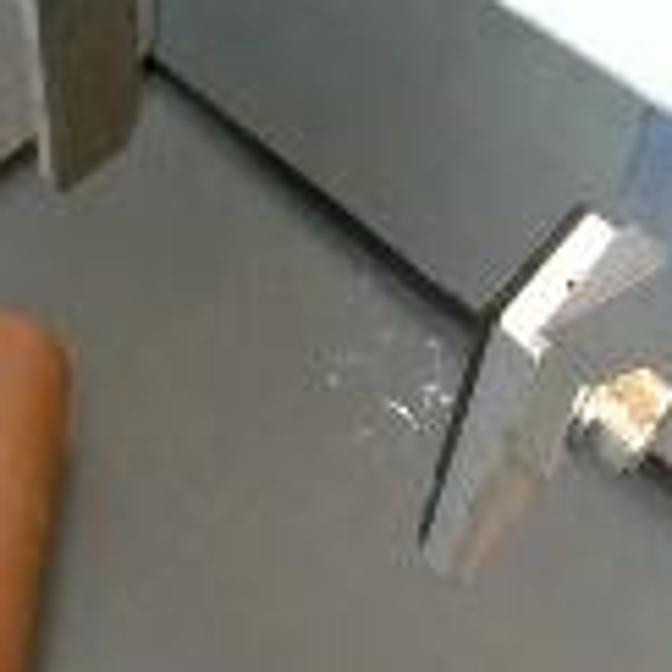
1. So how far away from us is the spot at pixel (x=498, y=30) in this picture, in mm? A rough figure will do. Number only.
339
2. Estimate the distance between the camera and the spot at pixel (x=140, y=663). (in mm) A rough figure will do. Number only.
247
3. Please tell me the depth of the spot at pixel (x=112, y=366) as seen from the camera. (in mm) A rough figure will do. Number only.
308
4. I need the actual distance from the spot at pixel (x=217, y=614) to the spot at pixel (x=300, y=619), not the on-screen one. (in mm) A rough figure will do. Number only.
26
5. Depth of the spot at pixel (x=300, y=619) from the viewer, in mm? A rough figure will do. Number only.
262
6. Tell me the distance from the viewpoint to the spot at pixel (x=316, y=123). (in mm) A rough figure will do. Number only.
364
7. the depth at the spot at pixel (x=349, y=156), in mm? A rough figure will do. Number only.
357
8. In this picture, how far from the camera is the spot at pixel (x=217, y=614), in mm? A rough figure will do. Number only.
259
